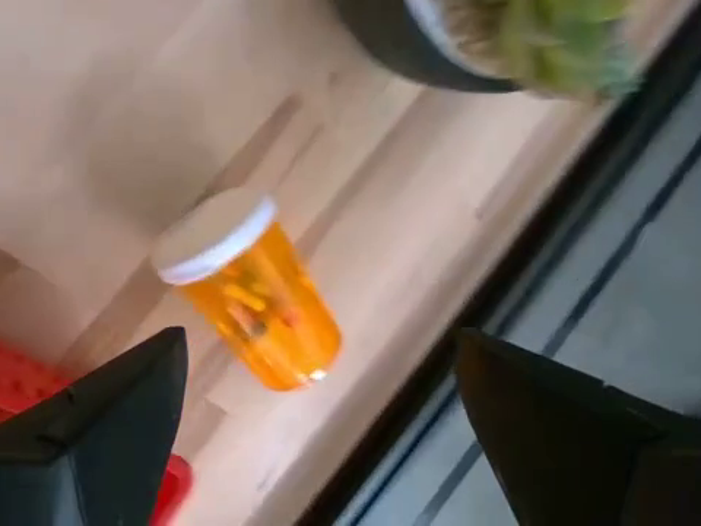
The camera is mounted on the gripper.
* **sideways move to the orange bottle at pixel (224, 256):** left: 2.9 cm
* **the small potted plant at pixel (542, 46) lateral offset from the gripper axis:** right: 5.9 cm
* **forward distance from the jaw tips along the gripper's axis to the orange bottle at pixel (224, 256):** 3.9 cm
* **fingers-to-orange bottle at pixel (224, 256) vertical offset, tool frame:** up: 0.7 cm
